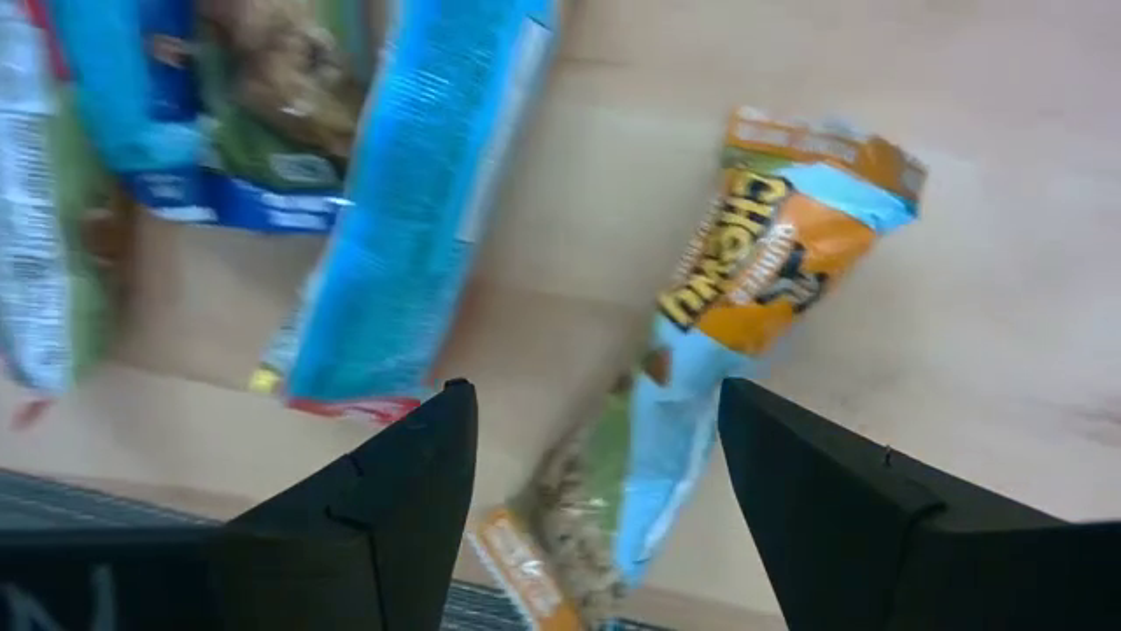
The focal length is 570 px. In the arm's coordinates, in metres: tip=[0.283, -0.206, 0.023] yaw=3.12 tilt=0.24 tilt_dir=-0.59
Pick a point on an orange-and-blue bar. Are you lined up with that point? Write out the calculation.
Orange-and-blue bar: pixel (736, 333)
Where the gripper would land: (615, 397)
Error right in the image ≈ 0.022 m
Error up in the image ≈ 0.014 m
Image right, in the arm's axes = (cos(yaw), sin(yaw)) = (cos(3.12), sin(3.12)) = (-1.000, 0.022)
Image up, in the arm's axes = (-sin(yaw), cos(yaw)) = (-0.022, -1.000)
Move = error right · image right + error up · image up = 0.022 · (-1.000, 0.022) + 0.014 · (-0.022, -1.000) = (-0.022, -0.014) m
New position = tip + move = (0.283, -0.206) + (-0.022, -0.014) = (0.261, -0.220) m
Distance to move = √((-0.022)² + (-0.014)²) = 0.026 m
Lined up (within 0.02 m)? 0.026 ≥ 0.02, so no
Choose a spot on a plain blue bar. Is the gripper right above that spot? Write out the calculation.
Plain blue bar: pixel (421, 209)
Where the gripper would land: (615, 397)
Error right in the image ≈ -0.041 m
Error up in the image ≈ 0.036 m
Image right, in the arm's axes = (cos(yaw), sin(yaw)) = (cos(3.12), sin(3.12)) = (-1.000, 0.022)
Image up, in the arm's axes = (-sin(yaw), cos(yaw)) = (-0.022, -1.000)
Move = error right · image right + error up · image up = -0.041 · (-1.000, 0.022) + 0.036 · (-0.022, -1.000) = (0.040, -0.037) m
New position = tip + move = (0.283, -0.206) + (0.040, -0.037) = (0.323, -0.243) m
Distance to move = √(0.040² + (-0.037)²) = 0.054 m
Lined up (within 0.02 m)? 0.054 ≥ 0.02, so no
